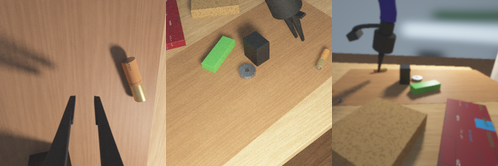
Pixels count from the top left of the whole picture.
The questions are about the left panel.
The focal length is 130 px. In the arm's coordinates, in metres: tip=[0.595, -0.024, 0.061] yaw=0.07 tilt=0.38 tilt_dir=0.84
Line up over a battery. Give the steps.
Battery: pixel (134, 79)
Going straight down, the gripper lands at: (78, 89)
Offset right in the picture ≈ 0.072 m
Offset up in the picture ≈ 0.014 m
Picture right, in the arm's axes = (cos(yaw), sin(yaw)) = (cos(0.07), sin(0.07)) = (0.998, 0.070)
Picture up, in the arm's axes = (-sin(yaw), cos(yaw)) = (-0.070, 0.998)
Move = offset right × picture right + offset up × picture up = 0.072 × (0.998, 0.070) + 0.014 × (-0.070, 0.998) = (0.071, 0.019) m
Target = tip + move = (0.595, -0.024) + (0.071, 0.019) = (0.666, -0.005) m
Distance to move = √(0.071² + 0.019²) = 0.073 m
Lined up to begin with (within 0.02 m)? 0.073 ≥ 0.02, so no
